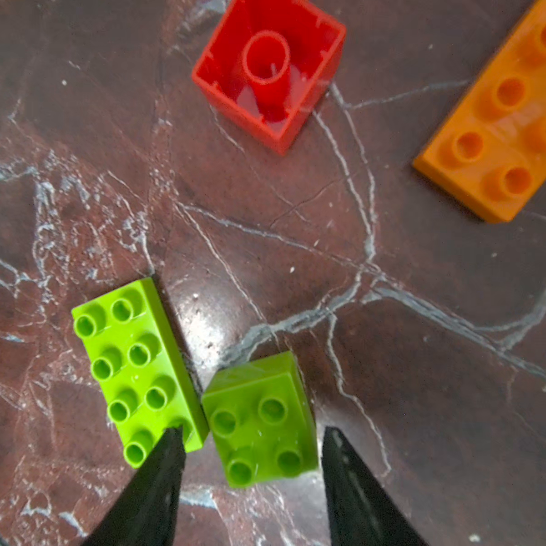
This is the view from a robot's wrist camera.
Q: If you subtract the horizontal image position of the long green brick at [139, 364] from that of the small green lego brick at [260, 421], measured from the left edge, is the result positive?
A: Yes
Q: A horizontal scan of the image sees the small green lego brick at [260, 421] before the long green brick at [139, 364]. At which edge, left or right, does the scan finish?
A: Left
